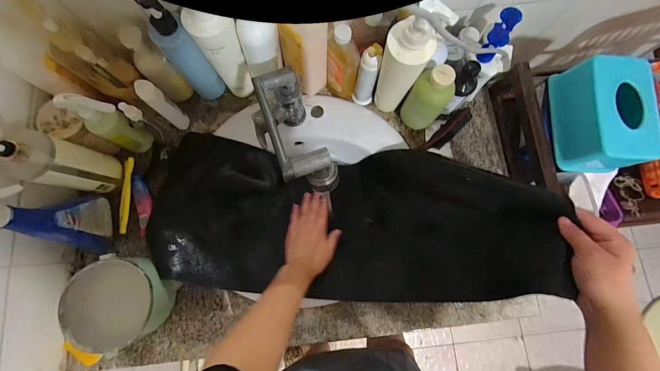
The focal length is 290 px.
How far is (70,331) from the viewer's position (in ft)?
1.501

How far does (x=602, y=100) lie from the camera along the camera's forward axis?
486mm

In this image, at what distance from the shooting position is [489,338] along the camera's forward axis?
124.6 centimetres

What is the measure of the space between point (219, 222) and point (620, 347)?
0.617 metres

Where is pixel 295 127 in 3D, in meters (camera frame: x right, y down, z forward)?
(-0.075, -0.128, 0.625)

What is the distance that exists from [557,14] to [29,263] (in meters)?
1.113

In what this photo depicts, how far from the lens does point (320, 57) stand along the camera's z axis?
533 mm

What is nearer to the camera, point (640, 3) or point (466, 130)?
point (466, 130)

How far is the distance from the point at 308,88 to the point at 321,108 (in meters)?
0.052

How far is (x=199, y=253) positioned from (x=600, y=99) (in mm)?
771

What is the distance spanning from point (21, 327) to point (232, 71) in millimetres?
543

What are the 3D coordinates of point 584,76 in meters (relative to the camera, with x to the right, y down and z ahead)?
(0.450, -0.193, 0.506)

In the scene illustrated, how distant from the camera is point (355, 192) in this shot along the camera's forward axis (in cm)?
60.1

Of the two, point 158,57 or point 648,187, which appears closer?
point 158,57

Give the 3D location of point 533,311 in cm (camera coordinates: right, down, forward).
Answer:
(40.4, 25.2, 56.9)

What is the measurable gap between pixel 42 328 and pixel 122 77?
45.2 centimetres

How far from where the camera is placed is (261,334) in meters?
0.373

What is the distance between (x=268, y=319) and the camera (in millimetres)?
393

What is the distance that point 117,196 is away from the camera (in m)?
0.574

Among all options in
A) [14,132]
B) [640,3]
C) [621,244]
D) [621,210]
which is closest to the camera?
[621,244]

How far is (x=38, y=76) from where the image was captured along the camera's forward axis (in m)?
0.482

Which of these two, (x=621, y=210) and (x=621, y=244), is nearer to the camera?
(x=621, y=244)

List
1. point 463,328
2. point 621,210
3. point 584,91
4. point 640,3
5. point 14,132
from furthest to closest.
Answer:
point 463,328, point 640,3, point 621,210, point 584,91, point 14,132
